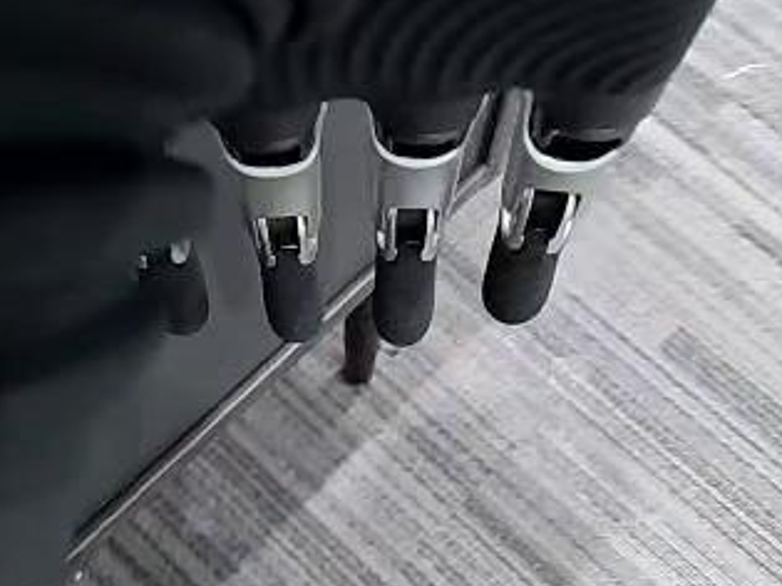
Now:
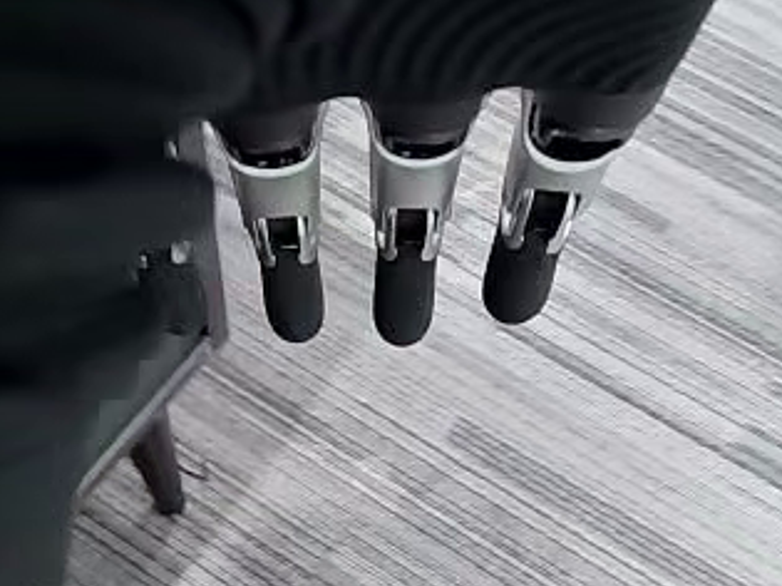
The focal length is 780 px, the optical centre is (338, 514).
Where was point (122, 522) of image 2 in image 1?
[307, 384]
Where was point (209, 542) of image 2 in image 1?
[390, 419]
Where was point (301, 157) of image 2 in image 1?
on the gripper
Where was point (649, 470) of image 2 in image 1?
out of view
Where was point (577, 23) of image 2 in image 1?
on the gripper
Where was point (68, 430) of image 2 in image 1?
on the gripper
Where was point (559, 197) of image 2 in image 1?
on the gripper
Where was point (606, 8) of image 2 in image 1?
on the gripper
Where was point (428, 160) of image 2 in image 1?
on the gripper
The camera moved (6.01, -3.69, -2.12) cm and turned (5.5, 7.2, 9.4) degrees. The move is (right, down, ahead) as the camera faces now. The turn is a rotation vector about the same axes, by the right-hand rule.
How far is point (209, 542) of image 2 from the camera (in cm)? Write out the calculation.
Same point in image 1: (390, 419)
Lens distortion: small
Corrected for the turn = (390, 419) rotated by (-5.5, -7.2, -9.4) degrees = (282, 495)
Shift in x = 282 - 209 = 73 px
Pixels from centre = 282 - 338 = -56 px
Depth = (focal length * move right - pixels from centre * move ahead) / shift = (780 * 6.01 - (-56) * (-2.12)) / 73 = (4687.8 - 118.72) / 73 = 4569.08 / 73 = 62.6 cm
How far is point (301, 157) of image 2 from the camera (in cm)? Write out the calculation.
Same point in image 1: it moves with the camera, so can't triangulate
Depth by eye: about 12.0 cm
